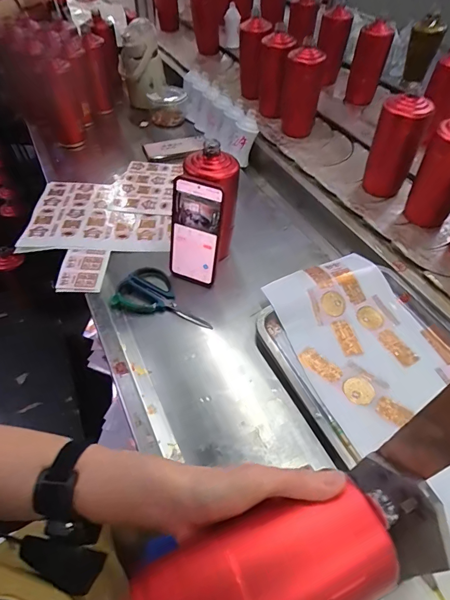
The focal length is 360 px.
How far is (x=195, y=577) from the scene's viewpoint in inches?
9.11

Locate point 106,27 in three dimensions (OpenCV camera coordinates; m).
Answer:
(-0.343, -0.786, 1.046)

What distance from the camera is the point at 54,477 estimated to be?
0.296 m

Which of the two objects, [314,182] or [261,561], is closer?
[261,561]

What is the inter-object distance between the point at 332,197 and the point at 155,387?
53.1 centimetres

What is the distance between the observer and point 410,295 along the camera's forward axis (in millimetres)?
576

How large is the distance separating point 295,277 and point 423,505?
0.351 metres

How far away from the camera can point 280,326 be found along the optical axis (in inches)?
21.32

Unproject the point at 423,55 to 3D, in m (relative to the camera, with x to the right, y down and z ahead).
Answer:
(0.617, -0.758, 1.126)

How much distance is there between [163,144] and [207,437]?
2.458 ft

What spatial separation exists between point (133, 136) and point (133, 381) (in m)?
0.776

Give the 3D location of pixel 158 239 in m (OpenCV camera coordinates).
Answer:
(-0.123, -0.113, 0.675)

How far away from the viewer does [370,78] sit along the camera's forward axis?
40.07 inches

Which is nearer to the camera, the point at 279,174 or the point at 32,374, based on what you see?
the point at 279,174

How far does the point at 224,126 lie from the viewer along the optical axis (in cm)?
92.1

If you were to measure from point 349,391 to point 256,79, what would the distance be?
0.927 metres

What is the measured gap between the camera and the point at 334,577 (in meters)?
0.235

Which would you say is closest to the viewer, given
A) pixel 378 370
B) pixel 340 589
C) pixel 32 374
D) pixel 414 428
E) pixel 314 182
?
pixel 340 589

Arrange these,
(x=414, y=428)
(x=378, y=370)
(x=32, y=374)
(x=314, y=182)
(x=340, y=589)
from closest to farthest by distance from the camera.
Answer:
(x=340, y=589) → (x=414, y=428) → (x=378, y=370) → (x=314, y=182) → (x=32, y=374)

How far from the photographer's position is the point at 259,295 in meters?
0.678

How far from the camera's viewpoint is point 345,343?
1.752 feet

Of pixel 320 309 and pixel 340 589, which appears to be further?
pixel 320 309

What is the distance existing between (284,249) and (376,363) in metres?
0.282
